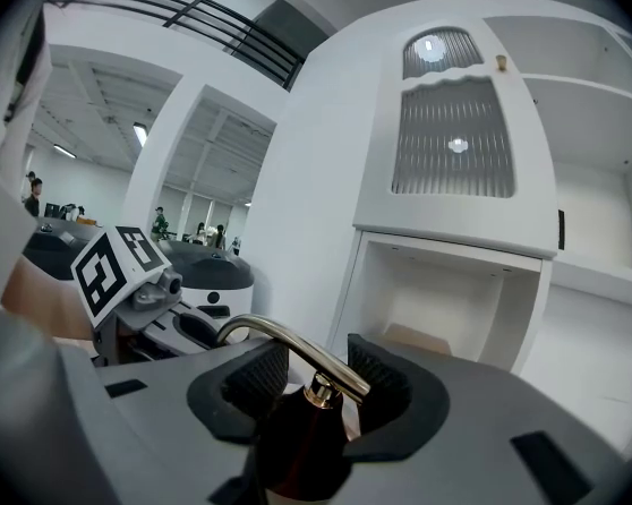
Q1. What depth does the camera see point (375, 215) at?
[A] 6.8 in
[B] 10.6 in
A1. [B] 10.6 in

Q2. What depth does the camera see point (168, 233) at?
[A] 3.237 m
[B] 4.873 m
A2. [B] 4.873 m

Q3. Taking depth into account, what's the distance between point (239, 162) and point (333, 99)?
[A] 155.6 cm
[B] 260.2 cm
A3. [B] 260.2 cm

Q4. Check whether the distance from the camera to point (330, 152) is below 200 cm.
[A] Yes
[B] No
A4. [A] Yes

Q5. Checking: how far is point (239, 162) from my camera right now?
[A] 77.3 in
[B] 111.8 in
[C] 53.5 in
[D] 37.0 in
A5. [B] 111.8 in

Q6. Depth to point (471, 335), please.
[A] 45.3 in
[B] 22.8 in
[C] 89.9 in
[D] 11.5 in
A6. [D] 11.5 in

